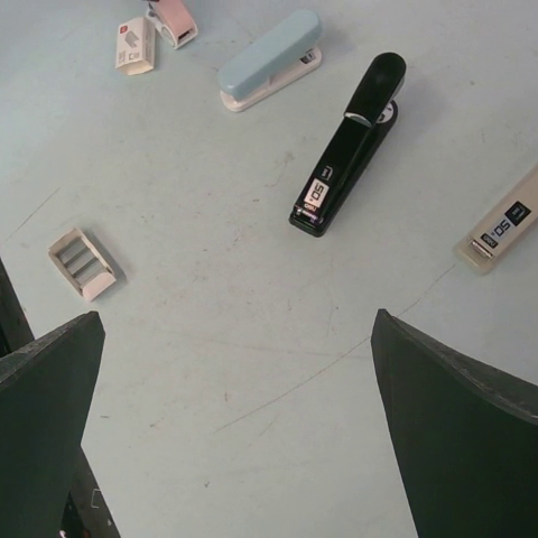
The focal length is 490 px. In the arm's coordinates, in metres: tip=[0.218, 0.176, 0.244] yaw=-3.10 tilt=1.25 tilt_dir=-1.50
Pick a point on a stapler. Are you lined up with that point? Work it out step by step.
Stapler: at (280, 56)
Where the gripper would land if lowered vertically: (258, 399)
Gap right in the picture ~ 0.025 m
Gap up in the picture ~ 0.285 m
Picture right, in the arm's axes = (cos(yaw), sin(yaw)) = (cos(-3.10), sin(-3.10)) = (-0.999, -0.042)
Picture up, in the arm's axes = (-sin(yaw), cos(yaw)) = (0.042, -0.999)
Move = gap right * picture right + gap up * picture up = 0.025 * (-0.999, -0.042) + 0.285 * (0.042, -0.999) = (-0.013, -0.286) m
Target = tip + move = (0.218, 0.176) + (-0.013, -0.286) = (0.205, -0.110) m
Distance to move = sqrt((-0.013)**2 + (-0.286)**2) = 0.286 m
Lined up (within 0.02 m)? 0.286 >= 0.02, so no
